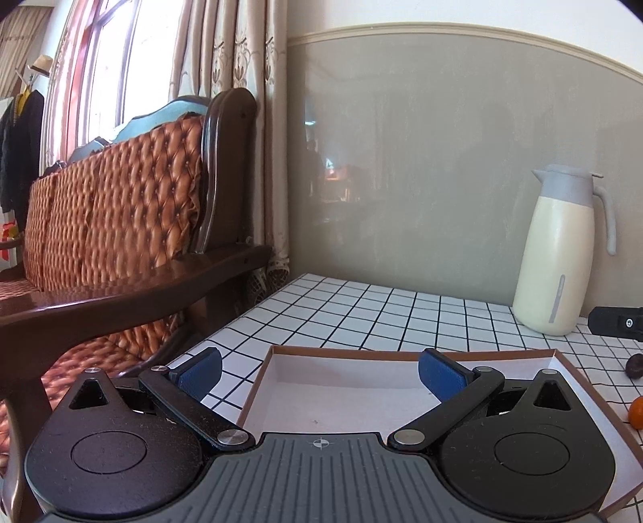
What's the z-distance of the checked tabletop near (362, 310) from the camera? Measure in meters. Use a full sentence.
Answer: Looking through the camera, the checked tabletop near (362, 310) is about 0.481 meters away.
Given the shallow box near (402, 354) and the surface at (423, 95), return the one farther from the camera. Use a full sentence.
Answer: Seen from the camera, of the shallow box near (402, 354) and the surface at (423, 95) the further one is the surface at (423, 95).
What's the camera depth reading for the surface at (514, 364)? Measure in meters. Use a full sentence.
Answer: Along the camera's viewing axis, the surface at (514, 364) is 0.270 meters out.
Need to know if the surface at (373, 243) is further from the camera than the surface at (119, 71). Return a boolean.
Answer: False
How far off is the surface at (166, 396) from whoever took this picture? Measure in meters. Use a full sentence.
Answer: From the viewpoint of this photo, the surface at (166, 396) is 0.074 meters away.
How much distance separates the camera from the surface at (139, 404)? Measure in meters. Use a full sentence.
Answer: The camera sees the surface at (139, 404) at a depth of 0.078 meters.
